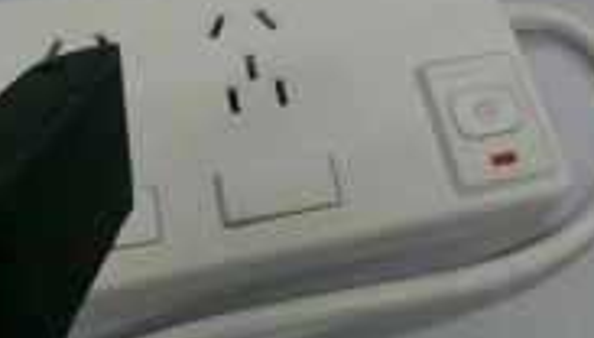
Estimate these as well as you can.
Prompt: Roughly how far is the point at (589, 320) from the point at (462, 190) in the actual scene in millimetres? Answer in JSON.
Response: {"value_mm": 54}

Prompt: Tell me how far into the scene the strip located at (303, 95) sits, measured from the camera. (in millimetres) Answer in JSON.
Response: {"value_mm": 188}

